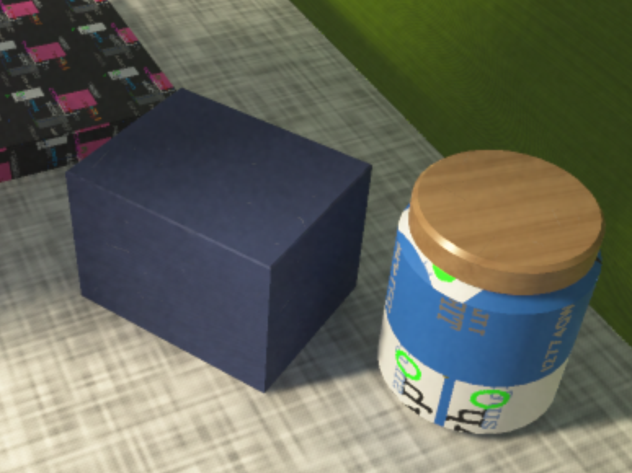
Is the separation between the box seen at (219, 234) and the camera under 18 centimeters? Yes or no? No.
Which of the point at (10, 5) and the point at (222, 286) is at the greater distance from the camera? point at (10, 5)
What is the distance between the camera and the point at (324, 159)? (in cm) 43.3
Using depth, how far is the box seen at (219, 234) from the point at (556, 353)? (in cm) 14.3
